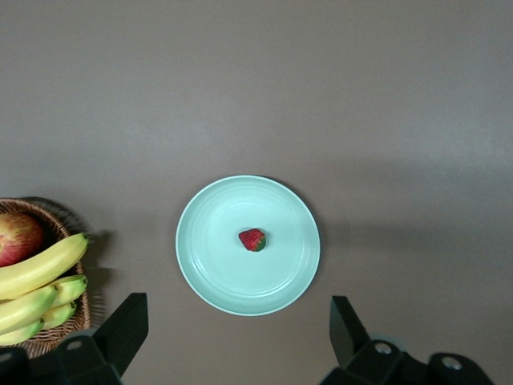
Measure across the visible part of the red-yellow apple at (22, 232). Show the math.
Actual span: about 6.8 cm
Edges: (22, 212), (22, 261)
Span in the image = 261 - 212 = 49 px
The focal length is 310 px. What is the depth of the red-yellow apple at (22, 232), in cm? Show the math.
Depth = focal length * actual span / span in the image = 310 * 6.8 / 49 = 43.0 cm
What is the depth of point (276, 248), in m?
0.440
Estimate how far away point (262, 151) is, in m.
0.429
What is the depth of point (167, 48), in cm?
42.1
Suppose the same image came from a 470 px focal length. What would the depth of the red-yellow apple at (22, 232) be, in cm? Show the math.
Depth = focal length * actual span / span in the image = 470 * 6.8 / 49 = 65.2 cm
